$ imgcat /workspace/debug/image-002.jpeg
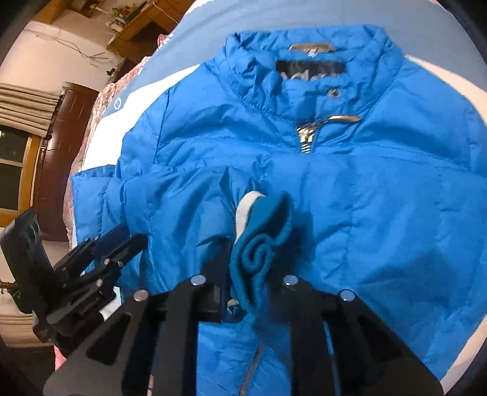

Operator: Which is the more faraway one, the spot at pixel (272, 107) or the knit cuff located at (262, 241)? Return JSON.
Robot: {"estimate": "spot at pixel (272, 107)"}
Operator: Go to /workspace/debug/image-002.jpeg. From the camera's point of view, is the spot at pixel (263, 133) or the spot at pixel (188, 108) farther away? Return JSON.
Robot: {"estimate": "spot at pixel (188, 108)"}
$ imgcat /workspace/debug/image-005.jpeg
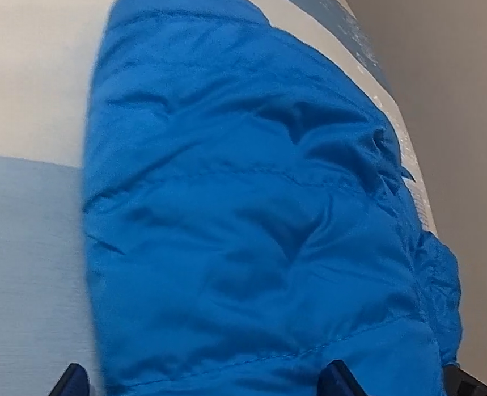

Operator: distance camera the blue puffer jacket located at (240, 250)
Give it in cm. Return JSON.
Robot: {"estimate_cm": 11.4}
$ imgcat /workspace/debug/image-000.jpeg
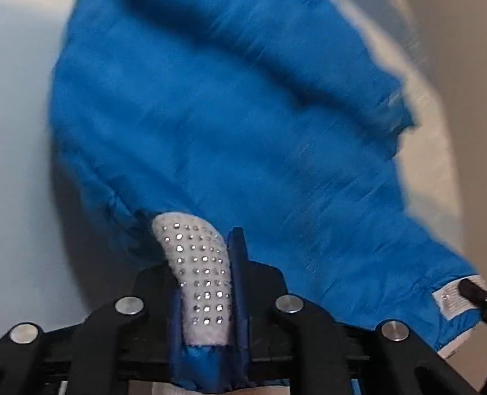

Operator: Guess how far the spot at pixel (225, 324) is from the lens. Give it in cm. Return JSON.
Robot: {"estimate_cm": 9.5}
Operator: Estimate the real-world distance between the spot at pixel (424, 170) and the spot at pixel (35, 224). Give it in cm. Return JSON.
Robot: {"estimate_cm": 67.1}
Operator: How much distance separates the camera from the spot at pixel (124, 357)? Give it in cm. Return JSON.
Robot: {"estimate_cm": 6.9}
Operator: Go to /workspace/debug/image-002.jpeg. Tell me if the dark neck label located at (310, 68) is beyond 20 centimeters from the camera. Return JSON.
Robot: {"estimate": false}
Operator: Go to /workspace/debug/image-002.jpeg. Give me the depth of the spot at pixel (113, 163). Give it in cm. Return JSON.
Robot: {"estimate_cm": 30.4}
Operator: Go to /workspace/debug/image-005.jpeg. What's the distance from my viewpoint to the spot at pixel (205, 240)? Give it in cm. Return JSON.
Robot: {"estimate_cm": 11.2}
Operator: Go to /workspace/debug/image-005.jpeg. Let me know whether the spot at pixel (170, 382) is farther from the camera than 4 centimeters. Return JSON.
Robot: {"estimate": true}
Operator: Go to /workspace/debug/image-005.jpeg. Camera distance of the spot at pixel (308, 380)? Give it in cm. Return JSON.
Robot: {"estimate_cm": 10.5}
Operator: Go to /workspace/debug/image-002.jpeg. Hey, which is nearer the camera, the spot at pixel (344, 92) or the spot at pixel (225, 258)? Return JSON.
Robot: {"estimate": "spot at pixel (225, 258)"}
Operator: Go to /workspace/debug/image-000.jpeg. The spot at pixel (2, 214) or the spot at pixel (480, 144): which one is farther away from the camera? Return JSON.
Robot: {"estimate": "spot at pixel (480, 144)"}
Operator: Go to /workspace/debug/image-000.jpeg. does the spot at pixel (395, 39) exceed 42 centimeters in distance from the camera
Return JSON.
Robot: {"estimate": true}
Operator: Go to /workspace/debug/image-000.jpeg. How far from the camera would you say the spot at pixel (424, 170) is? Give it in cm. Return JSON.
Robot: {"estimate_cm": 63.4}
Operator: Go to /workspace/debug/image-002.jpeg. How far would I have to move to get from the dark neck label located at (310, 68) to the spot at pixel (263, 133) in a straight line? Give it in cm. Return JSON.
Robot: {"estimate_cm": 8.1}
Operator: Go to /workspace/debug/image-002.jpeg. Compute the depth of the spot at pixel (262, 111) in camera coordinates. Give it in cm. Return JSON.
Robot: {"estimate_cm": 14.8}
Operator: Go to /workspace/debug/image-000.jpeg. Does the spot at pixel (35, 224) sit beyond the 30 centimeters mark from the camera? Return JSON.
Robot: {"estimate": false}
